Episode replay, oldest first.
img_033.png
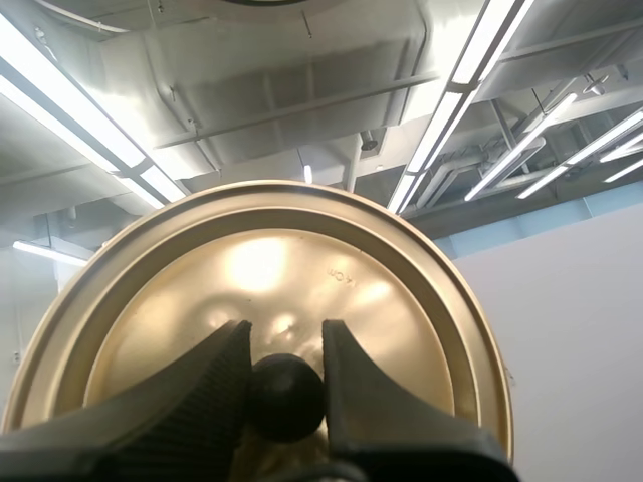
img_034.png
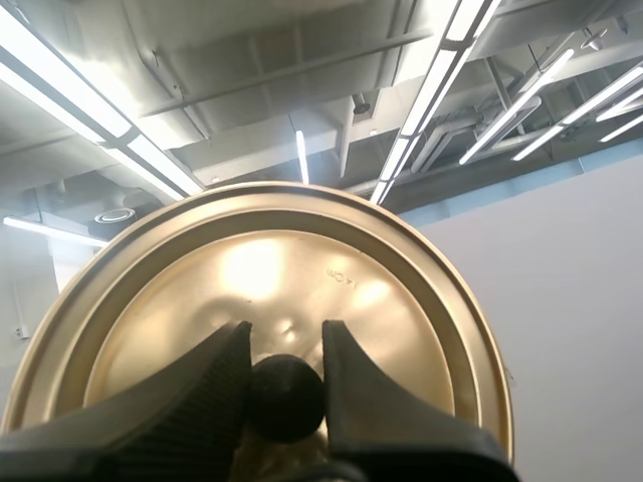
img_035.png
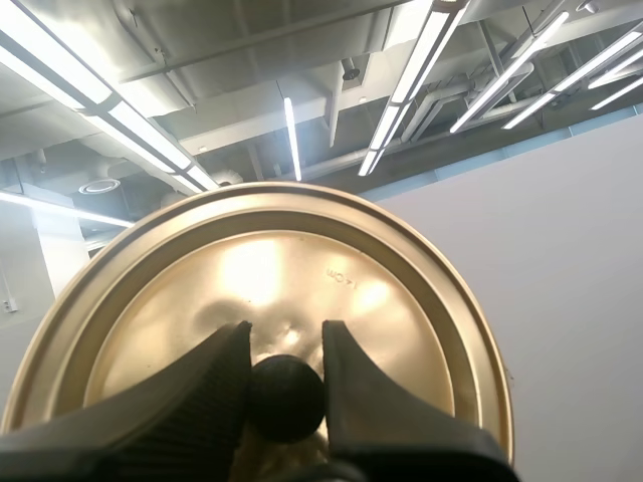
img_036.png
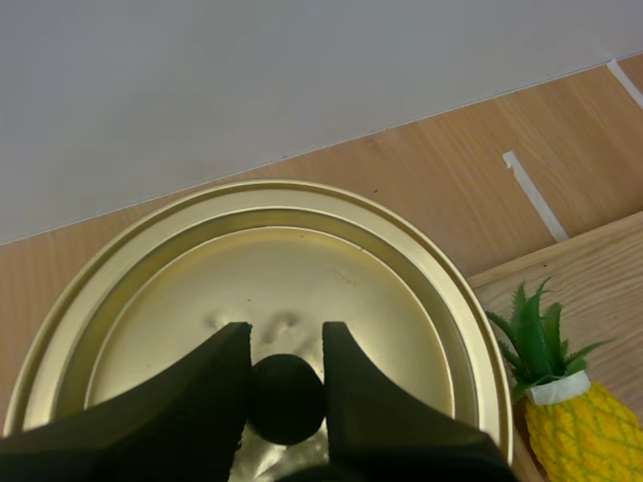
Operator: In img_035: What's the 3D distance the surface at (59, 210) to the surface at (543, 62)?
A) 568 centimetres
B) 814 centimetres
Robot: A
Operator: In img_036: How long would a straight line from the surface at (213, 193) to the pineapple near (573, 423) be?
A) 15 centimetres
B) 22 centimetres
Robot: B
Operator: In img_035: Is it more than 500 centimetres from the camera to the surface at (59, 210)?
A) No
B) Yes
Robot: A
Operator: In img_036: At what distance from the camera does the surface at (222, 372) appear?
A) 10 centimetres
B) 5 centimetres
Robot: A
